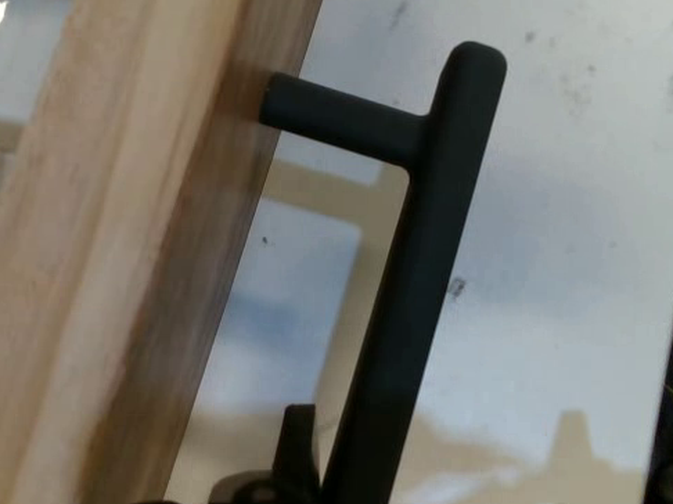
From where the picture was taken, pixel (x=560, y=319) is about 0.27 m away.
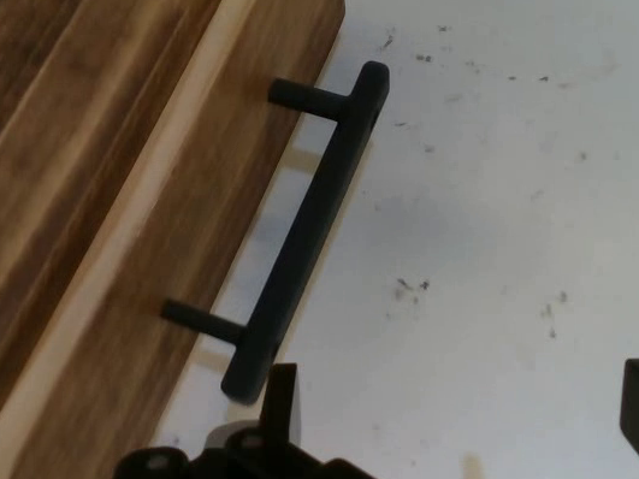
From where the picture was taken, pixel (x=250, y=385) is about 0.31 m away.
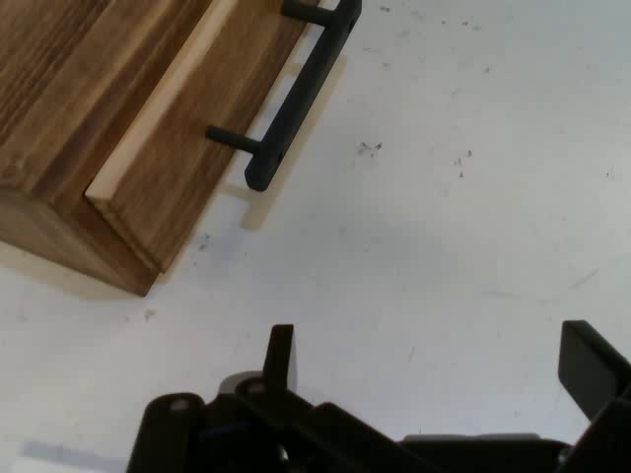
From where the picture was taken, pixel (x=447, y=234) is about 0.43 m away.
